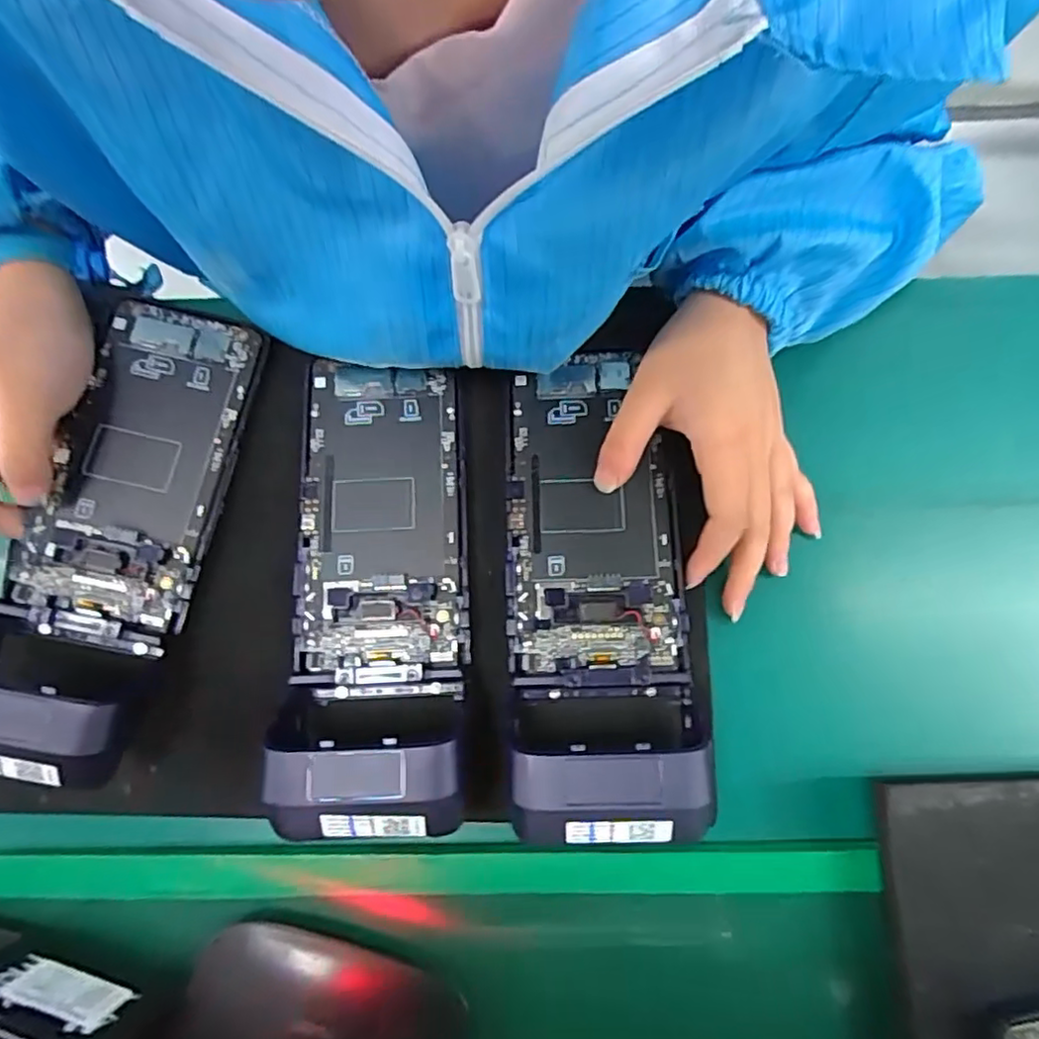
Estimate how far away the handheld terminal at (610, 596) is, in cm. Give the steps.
Endpoints: (606, 351), (616, 845)
Real span ≈ 22.7 cm
Apparent span = √((616 − 606)² + (845 − 351)²) = 494 px
Focal length ≈ 640 px
Distance from the camera = focal length × real span ÷ apparent span = 640 × 22.7 ÷ 494 = 29.4 cm
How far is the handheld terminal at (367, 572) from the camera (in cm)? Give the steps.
Endpoints: (384, 371), (358, 839)
Real span ≈ 20.5 cm
Apparent span = √((384 − 358)² + (839 − 371)²) = 469 px
Distance from the camera = focal length × real span ÷ apparent span = 640 × 20.5 ÷ 469 = 28.0 cm
